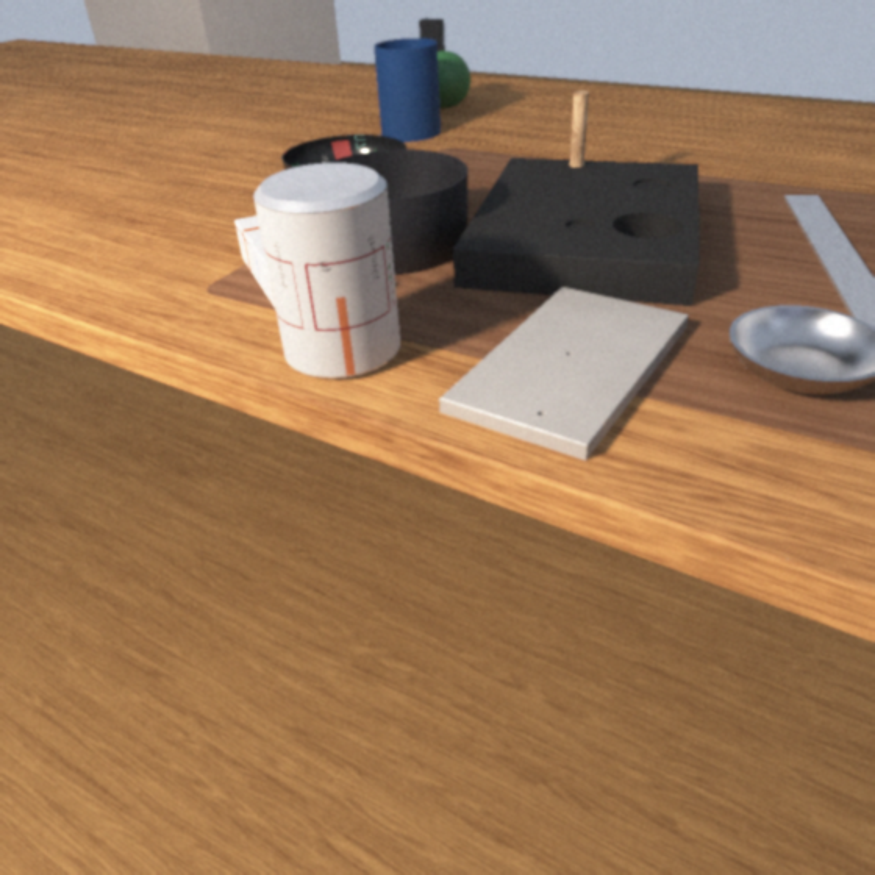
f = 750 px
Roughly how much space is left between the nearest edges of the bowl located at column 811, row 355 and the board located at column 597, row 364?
3.4 cm

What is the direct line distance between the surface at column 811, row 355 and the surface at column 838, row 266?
14.0 cm

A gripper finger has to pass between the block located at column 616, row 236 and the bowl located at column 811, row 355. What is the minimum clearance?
5.4 cm

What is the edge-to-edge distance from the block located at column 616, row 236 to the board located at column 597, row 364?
0.5 cm

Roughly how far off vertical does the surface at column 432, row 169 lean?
1 deg

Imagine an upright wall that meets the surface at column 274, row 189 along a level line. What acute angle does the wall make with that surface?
89 deg

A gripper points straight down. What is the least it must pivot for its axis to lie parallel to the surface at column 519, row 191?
90 deg

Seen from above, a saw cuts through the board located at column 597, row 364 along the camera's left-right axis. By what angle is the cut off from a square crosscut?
35 deg

